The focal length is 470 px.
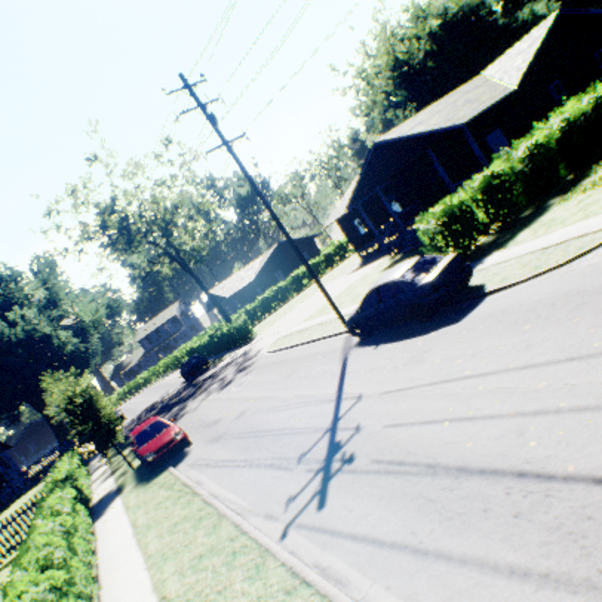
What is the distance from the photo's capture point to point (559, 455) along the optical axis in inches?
231

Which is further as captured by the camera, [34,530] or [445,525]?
[34,530]

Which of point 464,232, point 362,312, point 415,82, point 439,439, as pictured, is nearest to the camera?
point 439,439

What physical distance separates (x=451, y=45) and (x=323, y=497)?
59143mm

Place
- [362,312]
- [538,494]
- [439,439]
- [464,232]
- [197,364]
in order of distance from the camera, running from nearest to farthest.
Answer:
[538,494] < [439,439] < [362,312] < [464,232] < [197,364]

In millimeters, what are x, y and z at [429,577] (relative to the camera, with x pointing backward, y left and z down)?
(-5178, -1434, 3134)

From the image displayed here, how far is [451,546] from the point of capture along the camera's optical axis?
544cm

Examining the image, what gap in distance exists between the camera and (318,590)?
5800mm

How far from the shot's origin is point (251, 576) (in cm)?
697

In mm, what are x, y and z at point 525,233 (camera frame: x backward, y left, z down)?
(-17233, -7559, -2171)

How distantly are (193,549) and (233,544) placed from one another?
1353 mm

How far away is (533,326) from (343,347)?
347 inches

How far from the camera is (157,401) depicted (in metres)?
43.6

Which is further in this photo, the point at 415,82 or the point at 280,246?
the point at 280,246

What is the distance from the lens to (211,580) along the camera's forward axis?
7518 millimetres

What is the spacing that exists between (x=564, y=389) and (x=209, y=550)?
22.1ft

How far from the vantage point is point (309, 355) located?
20485 millimetres

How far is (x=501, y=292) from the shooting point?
12.9 metres

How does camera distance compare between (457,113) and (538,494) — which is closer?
(538,494)

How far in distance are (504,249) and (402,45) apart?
48.7m

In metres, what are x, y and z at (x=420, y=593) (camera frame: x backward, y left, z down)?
(-5.03, -1.30, 3.24)

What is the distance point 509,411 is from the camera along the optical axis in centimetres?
741

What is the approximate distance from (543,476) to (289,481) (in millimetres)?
5351
